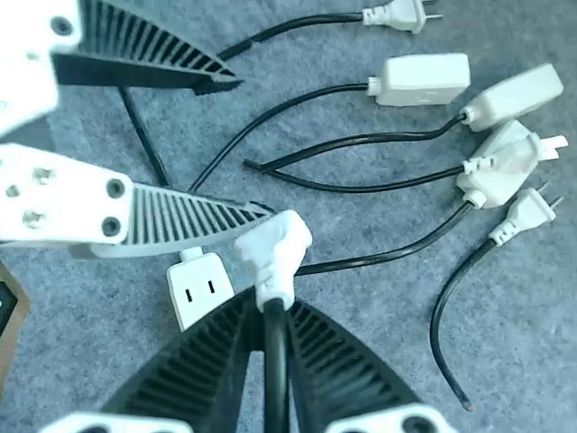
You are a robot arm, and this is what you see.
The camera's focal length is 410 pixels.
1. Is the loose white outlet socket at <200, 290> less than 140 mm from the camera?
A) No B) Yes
A) No
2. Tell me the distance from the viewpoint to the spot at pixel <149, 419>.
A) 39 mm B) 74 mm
B) 74 mm
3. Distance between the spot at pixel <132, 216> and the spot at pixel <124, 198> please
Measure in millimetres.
7 mm.
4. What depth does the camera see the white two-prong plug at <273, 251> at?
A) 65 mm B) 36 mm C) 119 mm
C) 119 mm
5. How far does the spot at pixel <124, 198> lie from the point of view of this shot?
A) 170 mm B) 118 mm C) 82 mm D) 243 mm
B) 118 mm
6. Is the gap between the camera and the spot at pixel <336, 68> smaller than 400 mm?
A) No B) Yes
B) Yes
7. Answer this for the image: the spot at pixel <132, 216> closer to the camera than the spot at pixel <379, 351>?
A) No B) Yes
B) Yes
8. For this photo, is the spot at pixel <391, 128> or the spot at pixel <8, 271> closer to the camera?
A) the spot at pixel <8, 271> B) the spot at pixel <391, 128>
A) the spot at pixel <8, 271>
